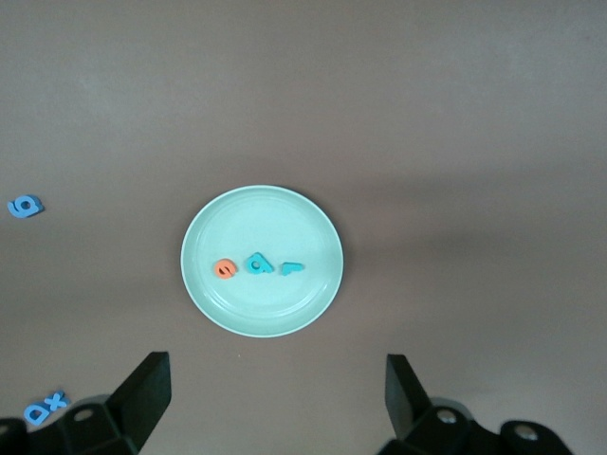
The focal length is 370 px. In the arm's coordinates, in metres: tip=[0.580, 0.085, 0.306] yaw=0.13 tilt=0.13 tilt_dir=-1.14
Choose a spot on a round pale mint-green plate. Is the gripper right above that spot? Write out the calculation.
Round pale mint-green plate: at (272, 222)
Spot straight below the gripper: (285, 220)
Offset right in the picture ≈ -0.016 m
Offset up in the picture ≈ -0.002 m
Picture right, in the arm's axes = (cos(yaw), sin(yaw)) = (cos(0.13), sin(0.13)) = (0.992, 0.130)
Picture up, in the arm's axes = (-sin(yaw), cos(yaw)) = (-0.130, 0.992)
Move = offset right * picture right + offset up * picture up = -0.016 * (0.992, 0.130) + (-0.002) * (-0.130, 0.992) = (-0.016, -0.004) m
Target = tip + move = (0.580, 0.085) + (-0.016, -0.004) = (0.564, 0.081) m
Distance to move = sqrt((-0.016)^2 + (-0.004)^2) = 0.016 m
Lined up (within 0.02 m)? 0.016 < 0.02, so yes
